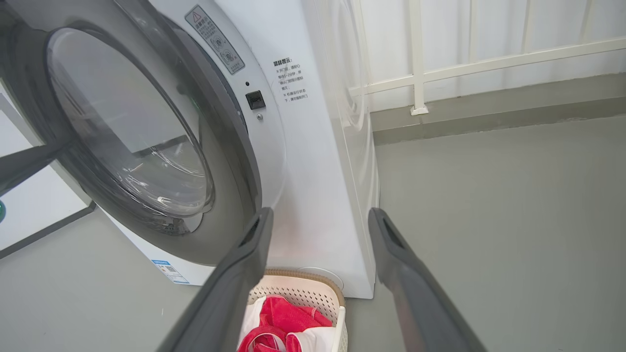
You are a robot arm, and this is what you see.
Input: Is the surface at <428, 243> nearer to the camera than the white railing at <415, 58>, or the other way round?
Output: the surface at <428, 243>
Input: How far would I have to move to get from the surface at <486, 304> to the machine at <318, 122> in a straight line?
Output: approximately 0.515 m
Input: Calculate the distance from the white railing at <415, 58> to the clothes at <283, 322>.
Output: approximately 1.180 m
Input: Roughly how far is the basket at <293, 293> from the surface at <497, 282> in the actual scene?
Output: approximately 0.454 m
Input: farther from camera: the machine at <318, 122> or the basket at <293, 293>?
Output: the basket
